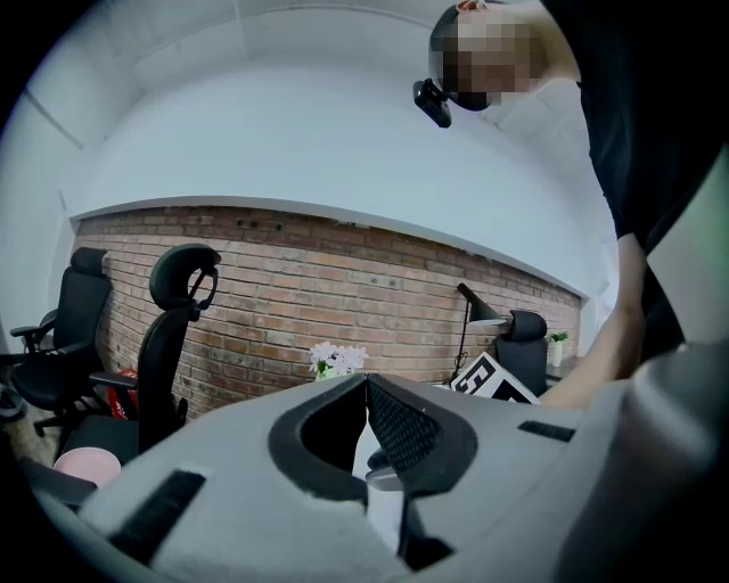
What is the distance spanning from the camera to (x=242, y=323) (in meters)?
0.622

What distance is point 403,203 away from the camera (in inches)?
26.29

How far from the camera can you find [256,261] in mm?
664

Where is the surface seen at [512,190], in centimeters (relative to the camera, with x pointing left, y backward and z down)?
(-101.9, -86.8, -69.4)

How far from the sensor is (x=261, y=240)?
67.6 centimetres

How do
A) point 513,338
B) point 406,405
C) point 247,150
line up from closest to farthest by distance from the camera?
point 406,405, point 247,150, point 513,338

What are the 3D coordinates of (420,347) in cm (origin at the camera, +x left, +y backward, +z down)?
(-26.2, -75.6, 26.6)

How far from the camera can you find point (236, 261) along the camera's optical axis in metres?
0.645

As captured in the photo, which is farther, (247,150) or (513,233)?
(513,233)

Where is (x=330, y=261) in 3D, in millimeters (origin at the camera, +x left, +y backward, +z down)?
(145, -725, -127)

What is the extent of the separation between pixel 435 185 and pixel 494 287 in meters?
0.685

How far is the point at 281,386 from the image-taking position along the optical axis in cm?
62.1

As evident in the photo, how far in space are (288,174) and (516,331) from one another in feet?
4.415

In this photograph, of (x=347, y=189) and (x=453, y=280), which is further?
(x=453, y=280)

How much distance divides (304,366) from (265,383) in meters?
0.188

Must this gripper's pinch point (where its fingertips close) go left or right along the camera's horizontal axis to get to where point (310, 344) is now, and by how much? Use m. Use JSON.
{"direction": "left", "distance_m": 0.229}

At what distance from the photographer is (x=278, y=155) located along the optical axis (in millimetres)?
587

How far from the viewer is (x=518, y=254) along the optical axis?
2.604 ft

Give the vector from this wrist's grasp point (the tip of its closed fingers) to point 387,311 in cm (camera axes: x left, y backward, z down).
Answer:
(-9.5, -63.6, 3.8)

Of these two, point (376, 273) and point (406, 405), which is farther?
point (376, 273)

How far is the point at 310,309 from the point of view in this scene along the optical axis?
26.97 inches

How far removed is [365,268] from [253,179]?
611mm

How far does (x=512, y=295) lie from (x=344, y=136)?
133.8cm

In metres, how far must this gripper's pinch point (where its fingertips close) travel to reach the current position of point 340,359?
0.448

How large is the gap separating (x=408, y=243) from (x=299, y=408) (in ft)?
2.719

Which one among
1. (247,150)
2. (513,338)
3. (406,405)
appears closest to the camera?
(406,405)

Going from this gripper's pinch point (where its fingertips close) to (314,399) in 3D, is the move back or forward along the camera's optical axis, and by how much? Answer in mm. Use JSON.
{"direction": "back", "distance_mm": 36}
